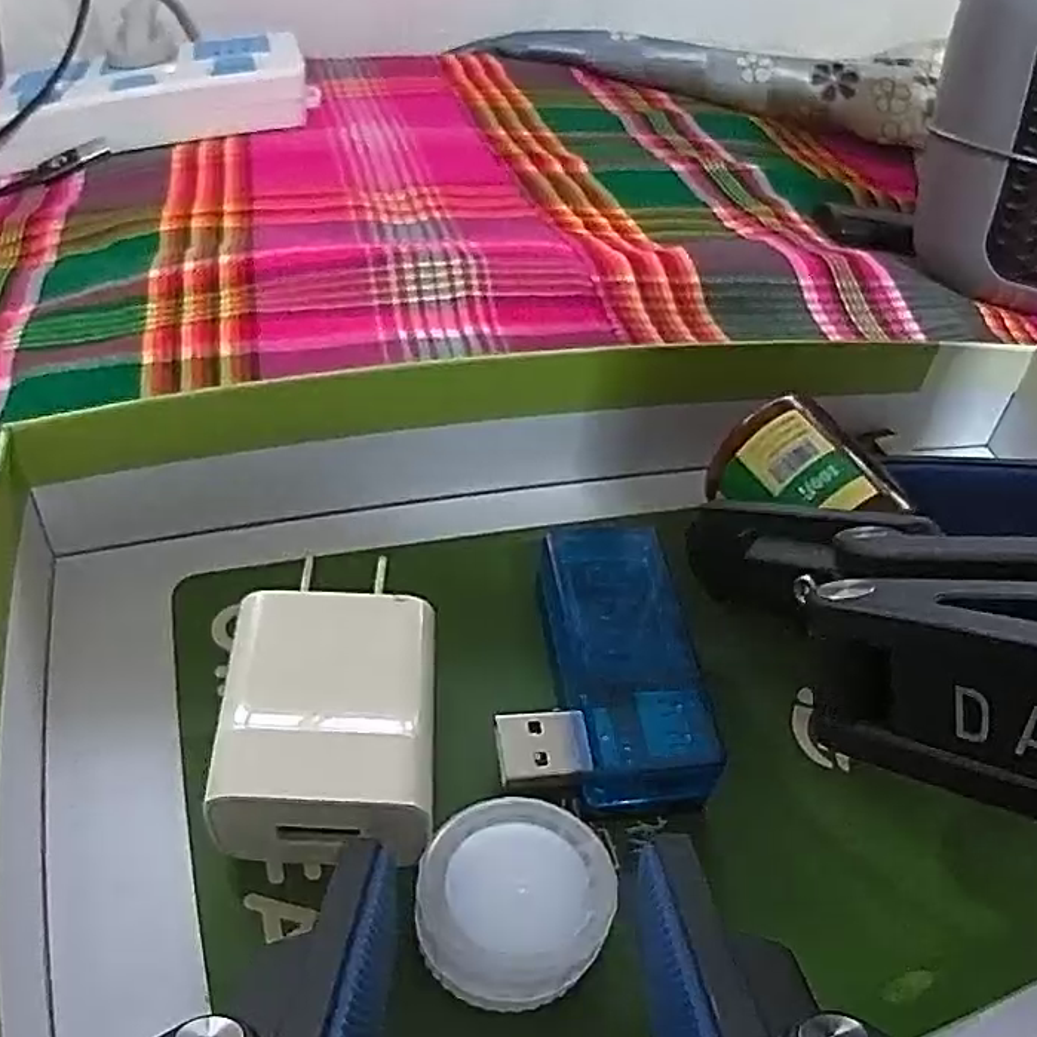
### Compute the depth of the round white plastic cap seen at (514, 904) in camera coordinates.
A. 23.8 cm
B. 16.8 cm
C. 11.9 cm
C

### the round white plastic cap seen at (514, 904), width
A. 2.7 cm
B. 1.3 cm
A

